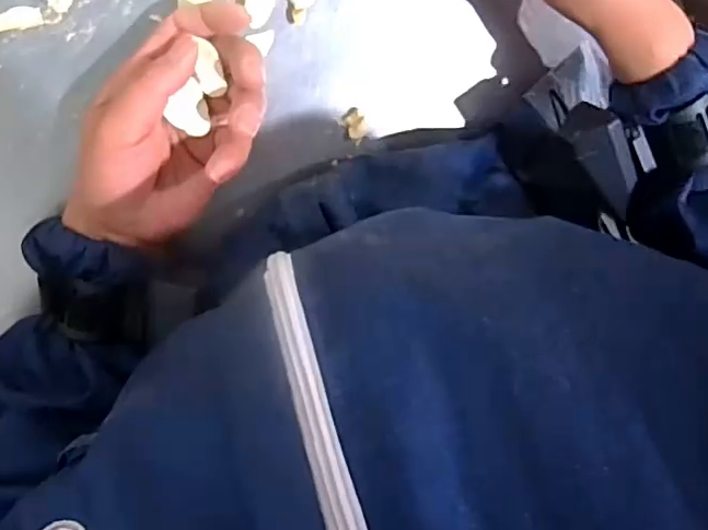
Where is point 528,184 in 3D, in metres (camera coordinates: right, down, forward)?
(0.111, -0.048, 0.414)

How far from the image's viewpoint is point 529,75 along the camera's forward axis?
39.7cm

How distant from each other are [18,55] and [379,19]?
21.7 cm

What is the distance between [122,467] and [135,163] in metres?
0.166

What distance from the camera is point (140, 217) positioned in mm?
353

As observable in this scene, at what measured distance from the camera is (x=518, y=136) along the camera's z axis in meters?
0.404

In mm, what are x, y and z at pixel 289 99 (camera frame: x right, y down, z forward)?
(-37, -96, 383)

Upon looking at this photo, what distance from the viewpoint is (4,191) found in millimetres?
378

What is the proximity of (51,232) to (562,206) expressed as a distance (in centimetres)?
31.4

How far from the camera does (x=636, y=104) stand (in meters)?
0.317

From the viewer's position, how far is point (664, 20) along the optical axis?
29.6 centimetres

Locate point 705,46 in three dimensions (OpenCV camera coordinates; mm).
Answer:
(186, -103, 300)

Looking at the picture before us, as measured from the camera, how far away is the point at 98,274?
35.2 centimetres

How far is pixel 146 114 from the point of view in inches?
12.49

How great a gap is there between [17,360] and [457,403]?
10.58 inches

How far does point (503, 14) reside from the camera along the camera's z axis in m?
0.388
